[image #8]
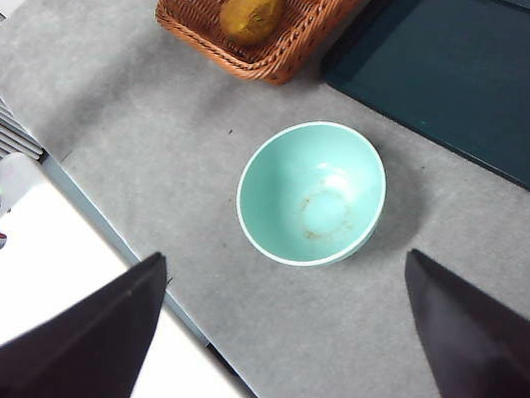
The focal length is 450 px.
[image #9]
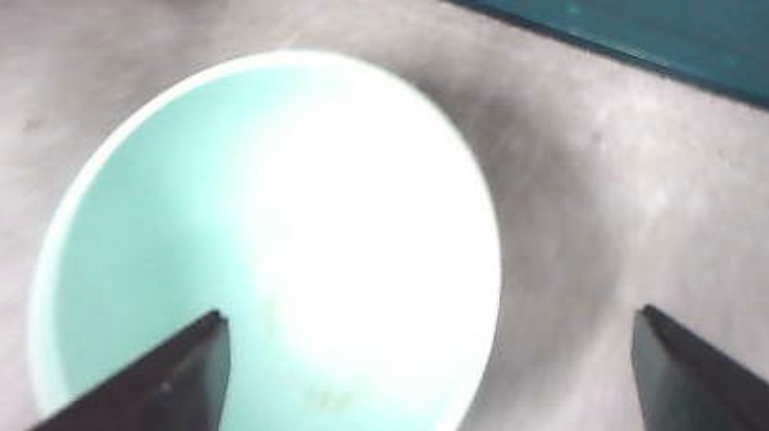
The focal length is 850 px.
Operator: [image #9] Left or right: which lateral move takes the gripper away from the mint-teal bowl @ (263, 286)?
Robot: right
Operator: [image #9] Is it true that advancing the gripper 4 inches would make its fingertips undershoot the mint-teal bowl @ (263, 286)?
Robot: yes
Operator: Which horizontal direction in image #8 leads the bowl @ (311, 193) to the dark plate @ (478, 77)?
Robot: right
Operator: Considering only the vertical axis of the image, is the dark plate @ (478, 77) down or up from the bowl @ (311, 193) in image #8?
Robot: up
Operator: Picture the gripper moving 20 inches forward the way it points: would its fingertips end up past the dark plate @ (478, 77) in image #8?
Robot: yes
